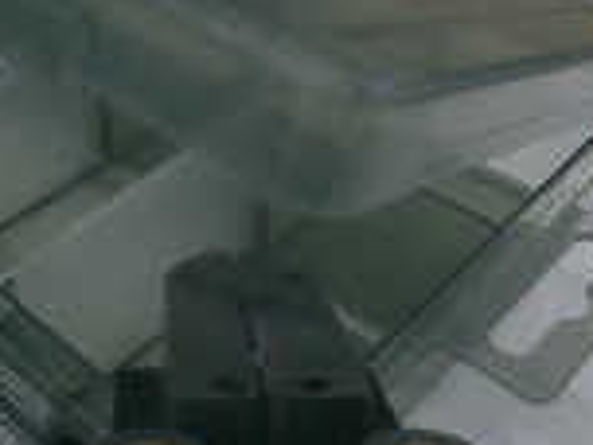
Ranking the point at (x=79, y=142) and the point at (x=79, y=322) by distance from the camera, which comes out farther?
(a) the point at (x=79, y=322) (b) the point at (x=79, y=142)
b

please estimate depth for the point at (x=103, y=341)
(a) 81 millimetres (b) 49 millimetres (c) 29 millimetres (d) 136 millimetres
d

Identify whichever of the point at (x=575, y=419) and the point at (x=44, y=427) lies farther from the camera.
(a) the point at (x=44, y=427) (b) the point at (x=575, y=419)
b

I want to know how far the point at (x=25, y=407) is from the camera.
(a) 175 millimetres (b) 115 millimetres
b

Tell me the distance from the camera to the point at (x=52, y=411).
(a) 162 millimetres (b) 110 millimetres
b

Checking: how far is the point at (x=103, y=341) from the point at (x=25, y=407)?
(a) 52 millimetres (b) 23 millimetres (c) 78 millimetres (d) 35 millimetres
b

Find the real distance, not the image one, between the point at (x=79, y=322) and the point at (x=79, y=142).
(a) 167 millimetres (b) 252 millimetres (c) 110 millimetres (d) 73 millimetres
d

